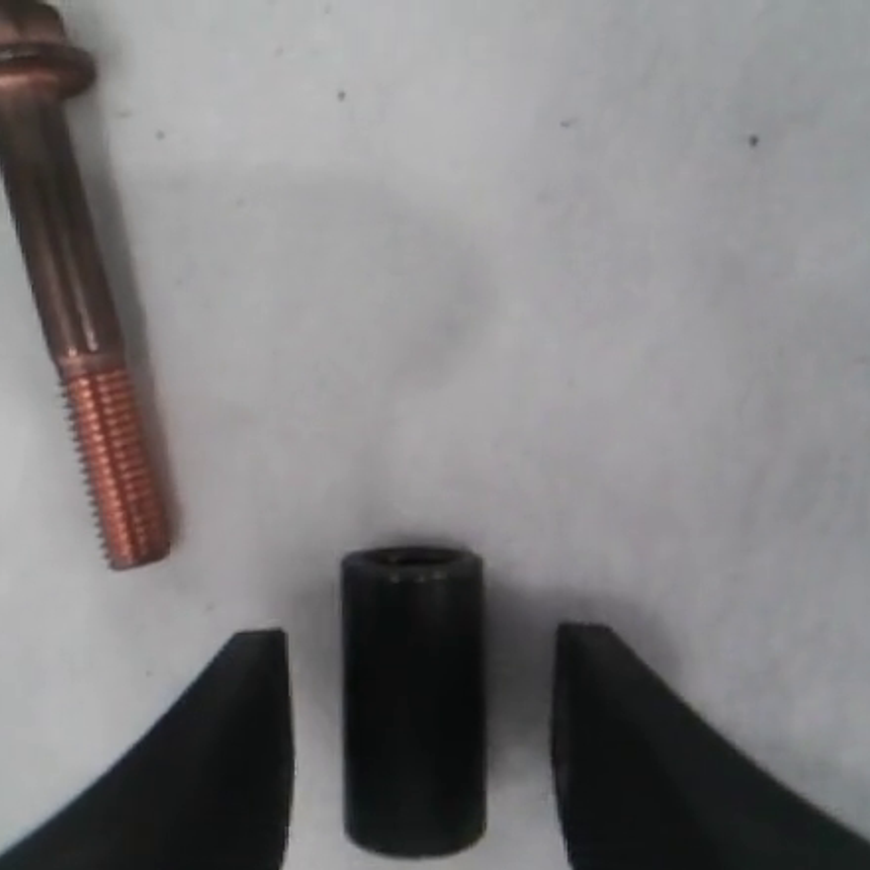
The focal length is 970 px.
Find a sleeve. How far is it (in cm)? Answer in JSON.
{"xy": [414, 712], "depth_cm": 11.6}
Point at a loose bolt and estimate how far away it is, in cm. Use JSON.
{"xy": [64, 277], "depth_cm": 12.7}
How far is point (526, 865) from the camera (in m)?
0.132
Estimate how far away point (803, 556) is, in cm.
12.1
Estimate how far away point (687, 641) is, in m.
0.125
